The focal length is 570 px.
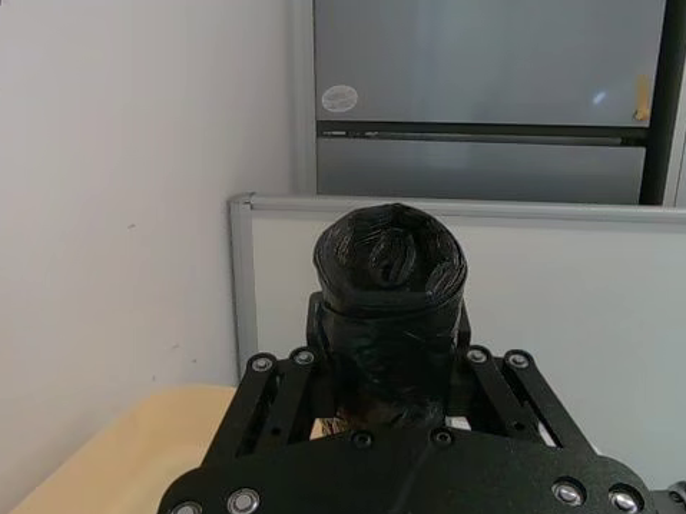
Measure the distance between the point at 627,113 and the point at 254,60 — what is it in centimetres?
63.6

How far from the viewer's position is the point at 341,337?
0.148 m

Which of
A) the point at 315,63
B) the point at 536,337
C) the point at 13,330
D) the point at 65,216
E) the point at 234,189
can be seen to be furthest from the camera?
the point at 315,63

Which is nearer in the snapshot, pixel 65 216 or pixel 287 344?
pixel 65 216

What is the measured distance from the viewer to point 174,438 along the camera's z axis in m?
0.578

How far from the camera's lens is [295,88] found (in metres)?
1.024

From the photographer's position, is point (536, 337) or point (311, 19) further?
point (311, 19)

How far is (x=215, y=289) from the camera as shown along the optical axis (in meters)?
0.801

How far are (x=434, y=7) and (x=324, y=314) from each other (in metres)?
0.945

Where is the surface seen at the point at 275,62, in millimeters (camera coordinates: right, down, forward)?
(-110, -321, 942)

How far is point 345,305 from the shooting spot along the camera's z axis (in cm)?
14.3

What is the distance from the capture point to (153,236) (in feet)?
2.133

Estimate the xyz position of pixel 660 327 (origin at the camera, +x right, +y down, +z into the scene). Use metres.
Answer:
(0.416, 0.092, 0.710)

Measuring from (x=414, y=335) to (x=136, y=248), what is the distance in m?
0.537

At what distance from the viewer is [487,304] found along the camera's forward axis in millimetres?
756

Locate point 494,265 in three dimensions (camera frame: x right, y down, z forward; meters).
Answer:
(0.202, 0.012, 0.739)

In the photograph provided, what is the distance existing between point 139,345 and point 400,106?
62.7cm

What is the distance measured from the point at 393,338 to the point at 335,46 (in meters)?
0.961

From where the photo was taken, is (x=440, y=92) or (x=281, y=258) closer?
(x=281, y=258)

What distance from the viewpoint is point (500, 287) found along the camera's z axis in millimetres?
745

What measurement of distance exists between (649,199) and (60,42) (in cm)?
92.7

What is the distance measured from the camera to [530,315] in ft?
2.445

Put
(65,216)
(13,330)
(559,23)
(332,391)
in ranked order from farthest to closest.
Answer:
(559,23), (65,216), (13,330), (332,391)
